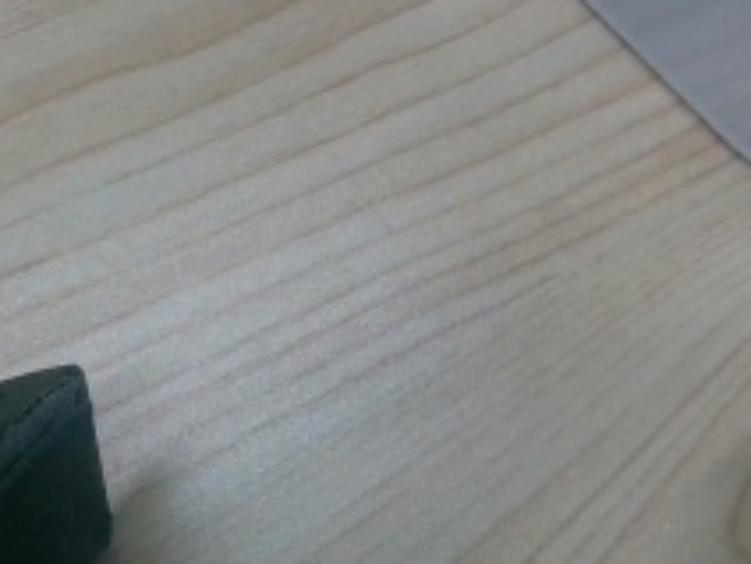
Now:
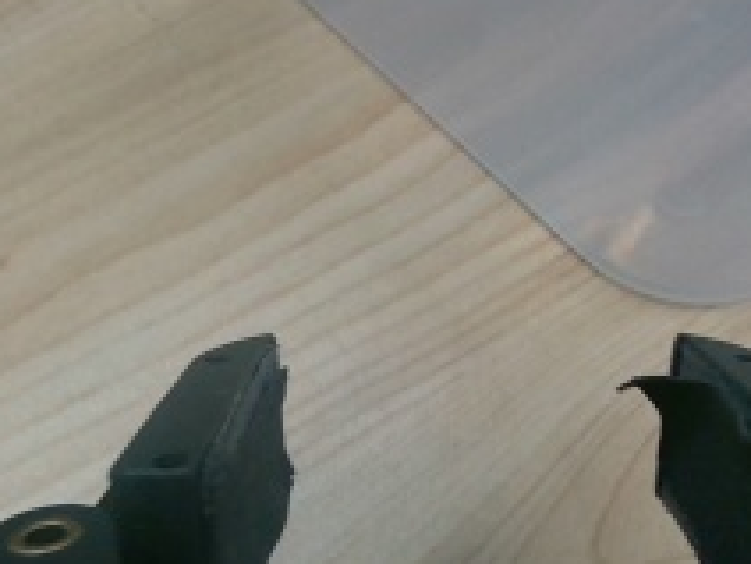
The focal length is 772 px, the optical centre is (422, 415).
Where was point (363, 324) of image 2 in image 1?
[418, 198]
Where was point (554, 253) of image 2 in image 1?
[681, 124]
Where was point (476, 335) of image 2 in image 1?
[574, 224]
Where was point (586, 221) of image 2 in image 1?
[727, 85]
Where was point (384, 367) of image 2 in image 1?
[446, 258]
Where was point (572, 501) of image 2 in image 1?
[702, 463]
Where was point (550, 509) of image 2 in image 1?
[672, 470]
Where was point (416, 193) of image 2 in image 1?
[497, 31]
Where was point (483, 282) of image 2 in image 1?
[585, 154]
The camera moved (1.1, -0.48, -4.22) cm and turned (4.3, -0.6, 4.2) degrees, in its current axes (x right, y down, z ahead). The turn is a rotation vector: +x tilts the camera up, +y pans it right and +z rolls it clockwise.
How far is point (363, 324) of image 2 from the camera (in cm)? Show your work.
Match in image 1: (418, 198)
Lens distortion: small
With the camera's turn undone = (418, 198) rotated by (-4.3, 0.6, -4.2) degrees = (413, 260)
Disparity in y = 260 - 324 = -64 px
Pixels from centre = 260 - 415 = -155 px
Depth = (focal length * move down - pixels from centre * move ahead) / disparity = (772 * (-0.48) - (-155) * (-4.22)) / (-64) = (-370.56 - 654.1) / (-64) = -1024.66 / (-64) = 16.0 cm
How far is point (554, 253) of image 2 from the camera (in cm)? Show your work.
Match in image 1: (681, 124)
Lens distortion: small
With the camera's turn undone = (681, 124) rotated by (-4.3, 0.6, -4.2) degrees = (664, 170)
Disparity in x = 664 - 554 = 110 px
Pixels from centre = 664 - 422 = 242 px
Depth = (focal length * move right - pixels from centre * move ahead) / disparity = (772 * 1.1 - 242 * (-4.22)) / 110 = (849.2 - (-1021.24)) / 110 = 1870.44 / 110 = 17.0 cm
